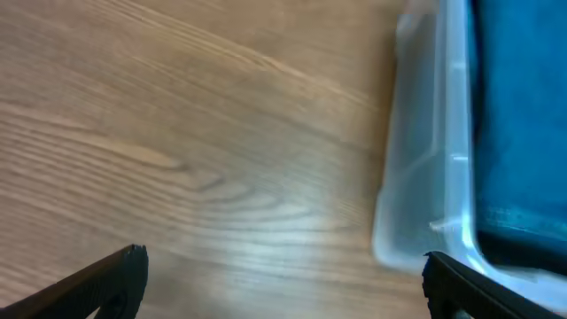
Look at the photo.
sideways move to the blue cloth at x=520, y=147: 0.176 metres right.
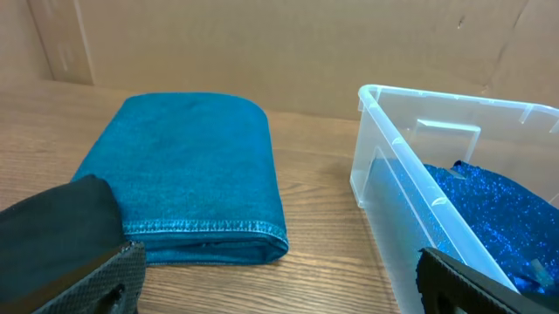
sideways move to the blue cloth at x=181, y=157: 0.113 metres left.
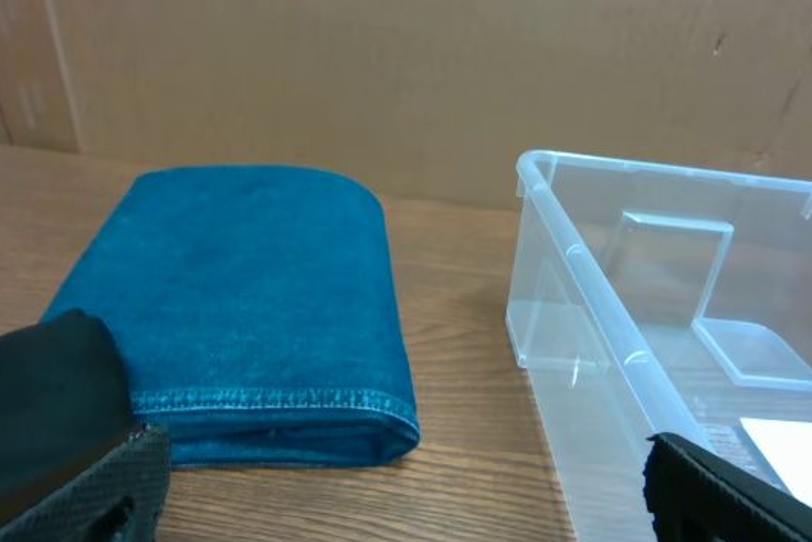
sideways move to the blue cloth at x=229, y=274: 0.117 metres left.
